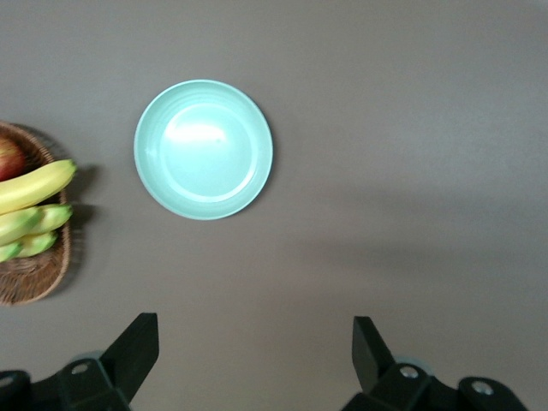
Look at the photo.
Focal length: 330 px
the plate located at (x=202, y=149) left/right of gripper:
Left
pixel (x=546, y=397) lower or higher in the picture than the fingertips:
Lower
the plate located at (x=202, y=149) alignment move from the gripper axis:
4.0 inches left / 4.8 inches up
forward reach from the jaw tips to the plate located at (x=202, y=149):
13.5 inches
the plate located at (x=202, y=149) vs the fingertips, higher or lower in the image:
Higher
